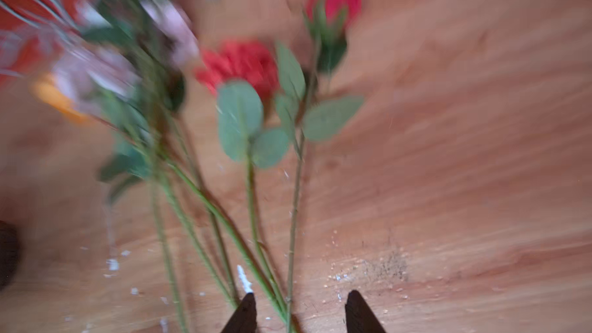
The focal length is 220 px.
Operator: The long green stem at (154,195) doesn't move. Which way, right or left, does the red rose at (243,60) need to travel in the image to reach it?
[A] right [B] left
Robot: B
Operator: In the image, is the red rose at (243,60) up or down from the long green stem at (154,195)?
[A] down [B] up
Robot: B
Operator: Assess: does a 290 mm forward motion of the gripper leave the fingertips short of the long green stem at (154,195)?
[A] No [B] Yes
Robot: A
